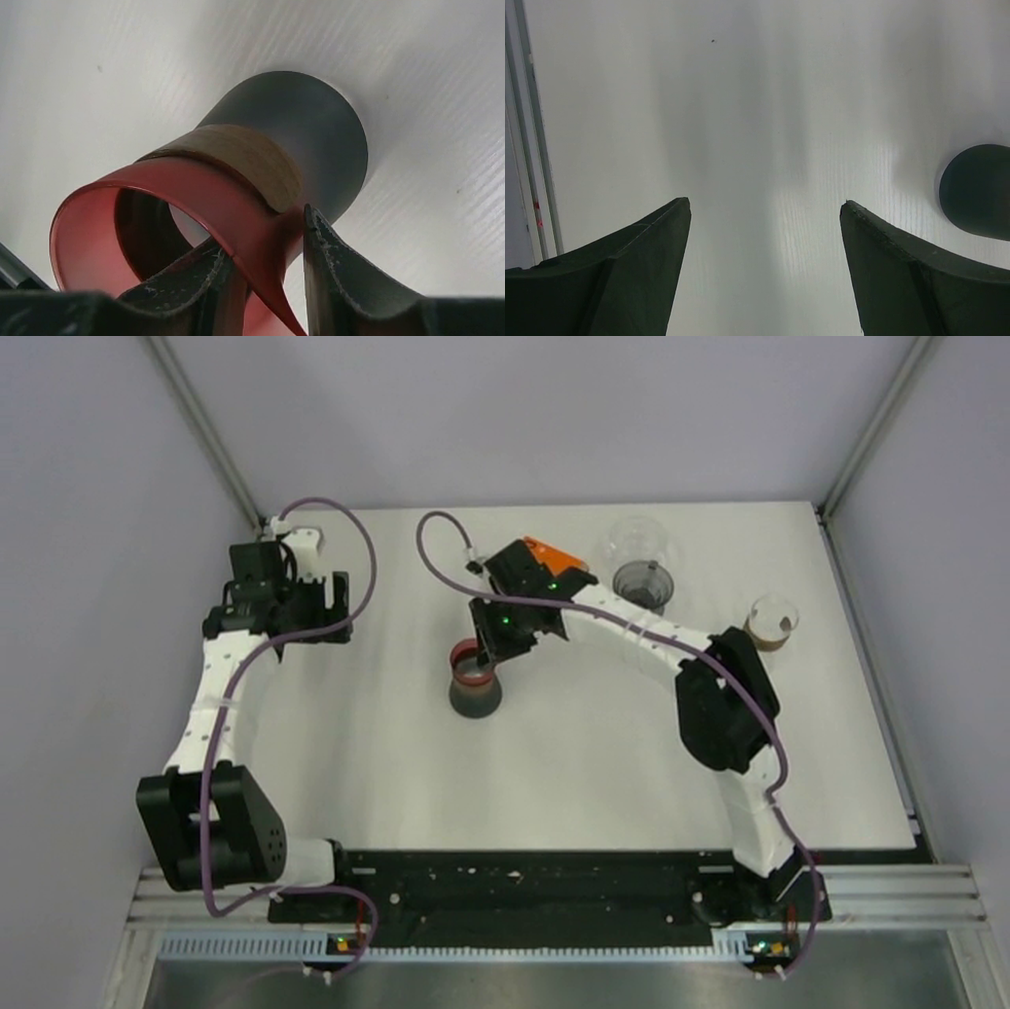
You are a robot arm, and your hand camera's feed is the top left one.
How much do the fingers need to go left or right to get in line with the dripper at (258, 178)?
Should be 0.005 m left.
